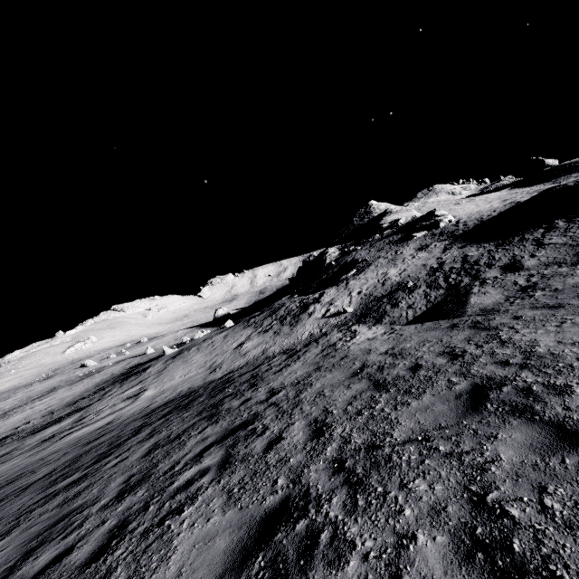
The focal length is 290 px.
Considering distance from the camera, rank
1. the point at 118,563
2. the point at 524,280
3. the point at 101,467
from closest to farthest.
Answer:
the point at 118,563 → the point at 101,467 → the point at 524,280

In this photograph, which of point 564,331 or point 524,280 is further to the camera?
point 524,280

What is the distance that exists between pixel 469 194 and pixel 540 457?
7508 centimetres

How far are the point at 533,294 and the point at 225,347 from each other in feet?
68.9

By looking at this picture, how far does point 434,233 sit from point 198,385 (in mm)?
34301

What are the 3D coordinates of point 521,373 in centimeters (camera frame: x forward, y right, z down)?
(542, 435, 157)

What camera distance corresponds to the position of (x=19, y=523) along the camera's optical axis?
7180mm

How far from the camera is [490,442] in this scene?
3963 millimetres

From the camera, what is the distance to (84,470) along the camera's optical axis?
934cm

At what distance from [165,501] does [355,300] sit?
19.9 meters

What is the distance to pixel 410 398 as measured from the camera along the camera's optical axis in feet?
20.0

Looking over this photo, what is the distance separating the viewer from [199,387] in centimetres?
1677

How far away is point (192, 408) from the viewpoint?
1210cm

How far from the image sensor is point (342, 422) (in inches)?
242

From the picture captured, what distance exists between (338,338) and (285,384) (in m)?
5.88

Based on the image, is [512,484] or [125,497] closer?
[512,484]

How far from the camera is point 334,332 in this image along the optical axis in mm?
18203

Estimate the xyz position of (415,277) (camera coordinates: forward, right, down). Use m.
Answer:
(22.19, 9.67, -0.94)

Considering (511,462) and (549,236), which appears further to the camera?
(549,236)

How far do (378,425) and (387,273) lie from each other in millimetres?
23200

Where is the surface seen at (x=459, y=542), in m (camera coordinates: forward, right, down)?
(2.82, 1.65, 2.46)

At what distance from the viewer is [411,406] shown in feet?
18.8

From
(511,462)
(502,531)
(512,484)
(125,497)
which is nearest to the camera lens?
(502,531)
